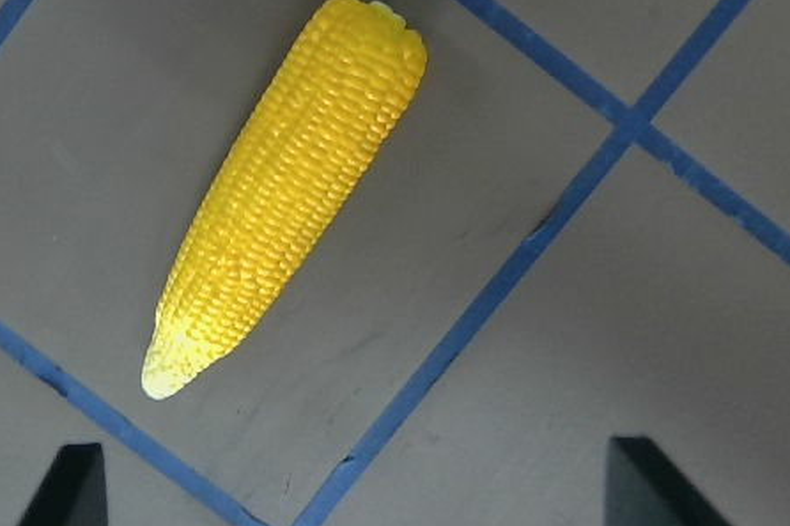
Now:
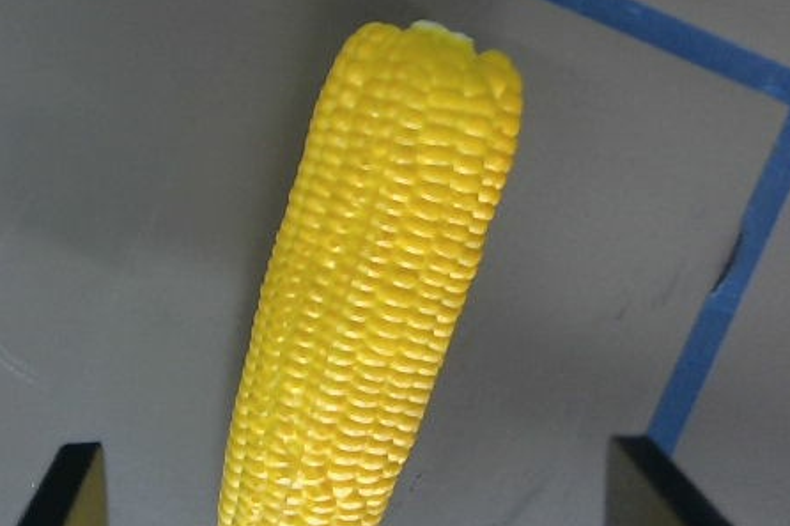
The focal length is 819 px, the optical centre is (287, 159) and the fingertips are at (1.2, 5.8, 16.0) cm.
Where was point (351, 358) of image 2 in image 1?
[272, 192]
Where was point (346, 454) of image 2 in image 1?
[254, 251]
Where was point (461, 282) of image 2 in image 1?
[353, 168]
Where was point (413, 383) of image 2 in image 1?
[307, 221]
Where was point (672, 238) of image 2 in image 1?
[511, 193]
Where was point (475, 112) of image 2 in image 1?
[387, 63]
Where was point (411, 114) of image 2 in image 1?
[348, 53]
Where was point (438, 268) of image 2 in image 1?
[340, 153]
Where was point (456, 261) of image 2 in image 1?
[353, 152]
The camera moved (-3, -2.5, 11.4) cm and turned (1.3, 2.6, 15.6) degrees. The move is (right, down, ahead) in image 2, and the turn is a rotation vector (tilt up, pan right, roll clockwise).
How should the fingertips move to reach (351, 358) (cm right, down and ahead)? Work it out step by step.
Same point in image 1: (272, 192)
Lens distortion: small
Corrected for the turn = (272, 192) rotated by (-1.3, -2.6, -15.6) degrees = (247, 218)
Disparity in y = 218 − 358 = -140 px
Pixels from centre = 218 − 159 = 59 px
Depth = (focal length × move down − pixels from centre × move ahead) ÷ disparity = (819 × (-2.5) − 59 × 11.4) ÷ (-140) = (-2047.5 − 672.6) ÷ (-140) = -2720.1 ÷ (-140) = 19.4 cm
Right of the camera = (x − centre x) × depth ÷ focal length = (351 − 287) × 19.4 ÷ 819 = 1.5 cm
Down from the camera = (y − centre y) × depth ÷ focal length = (358 − 159) × 19.4 ÷ 819 = 4.7 cm
From the fingertips = (right, down, depth) − fingertips = (1.5, 4.7, 19.4) − (1.2, 5.8, 16.0) = (0.3, -1.1, 3.4) cm
Between the fingers? no
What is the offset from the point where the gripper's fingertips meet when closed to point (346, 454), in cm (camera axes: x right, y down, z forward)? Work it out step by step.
Same point in image 1: (254, 251)
Lens distortion: small
Corrected for the turn = (254, 251) rotated by (-1.3, -2.6, -15.6) degrees = (246, 280)
Disparity in y = 280 − 454 = -174 px
Pixels from centre = 280 − 159 = 121 px
Depth = (focal length × move down − pixels from centre × move ahead) ÷ disparity = (819 × (-2.5) − 121 × 11.4) ÷ (-174) = (-2047.5 − 1379.4) ÷ (-174) = -3426.9 ÷ (-174) = 19.7 cm
Right of the camera = (x − centre x) × depth ÷ focal length = (346 − 287) × 19.7 ÷ 819 = 1.4 cm
Down from the camera = (y − centre y) × depth ÷ focal length = (454 − 159) × 19.7 ÷ 819 = 7.1 cm
From the fingertips = (right, down, depth) − fingertips = (1.4, 7.1, 19.7) − (1.2, 5.8, 16.0) = (0.2, 1.3, 3.7) cm
Between the fingers? no
